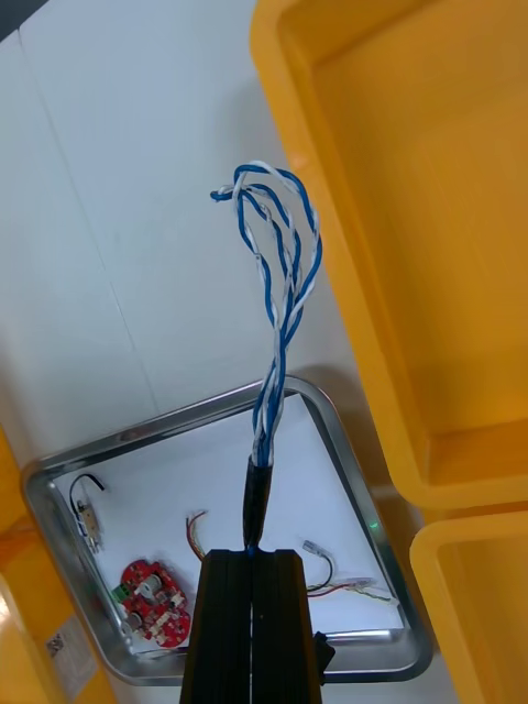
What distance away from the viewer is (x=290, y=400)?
34.1cm

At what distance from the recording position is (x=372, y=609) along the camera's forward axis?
0.36 meters

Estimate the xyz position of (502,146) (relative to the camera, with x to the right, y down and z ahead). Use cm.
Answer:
(15.0, -12.4, 26.0)

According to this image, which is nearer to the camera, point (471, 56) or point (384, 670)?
point (471, 56)

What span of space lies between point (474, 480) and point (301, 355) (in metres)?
0.14

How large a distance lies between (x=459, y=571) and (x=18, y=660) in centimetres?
43.5

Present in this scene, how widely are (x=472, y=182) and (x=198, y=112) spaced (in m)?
0.20

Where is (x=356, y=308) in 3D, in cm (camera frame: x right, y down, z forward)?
(5.8, -2.4, 24.7)

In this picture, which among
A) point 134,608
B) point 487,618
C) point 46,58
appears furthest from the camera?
point 134,608

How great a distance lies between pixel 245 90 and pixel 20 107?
21.2 centimetres

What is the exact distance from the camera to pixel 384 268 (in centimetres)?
29.9

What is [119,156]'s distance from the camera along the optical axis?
1.157 ft

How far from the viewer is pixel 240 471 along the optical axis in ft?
1.23

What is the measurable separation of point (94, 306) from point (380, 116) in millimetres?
278

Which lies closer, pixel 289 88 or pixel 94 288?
pixel 289 88

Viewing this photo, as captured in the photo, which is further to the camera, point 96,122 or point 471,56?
point 96,122

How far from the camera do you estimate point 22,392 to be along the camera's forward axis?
451 mm

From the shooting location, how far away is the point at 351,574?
357 mm

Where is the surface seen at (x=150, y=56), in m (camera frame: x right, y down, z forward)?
(-0.079, -0.224, 0.326)

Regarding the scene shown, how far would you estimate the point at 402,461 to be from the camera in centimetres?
25.6

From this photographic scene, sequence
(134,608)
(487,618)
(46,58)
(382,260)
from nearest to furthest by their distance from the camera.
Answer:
(382,260) → (487,618) → (46,58) → (134,608)

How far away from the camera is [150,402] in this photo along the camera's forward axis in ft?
1.29

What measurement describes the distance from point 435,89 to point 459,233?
90mm
